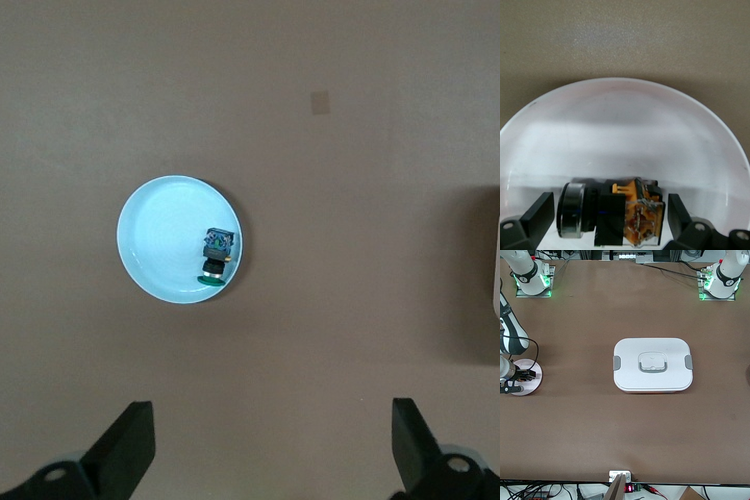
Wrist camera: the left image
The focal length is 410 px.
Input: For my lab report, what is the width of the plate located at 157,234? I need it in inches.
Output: 7.3 in wide.
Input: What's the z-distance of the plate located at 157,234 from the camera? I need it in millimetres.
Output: 595 mm, roughly.
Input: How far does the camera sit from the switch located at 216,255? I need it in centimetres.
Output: Estimated at 55.9 cm.
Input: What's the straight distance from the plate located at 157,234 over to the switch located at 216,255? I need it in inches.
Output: 4.1 in
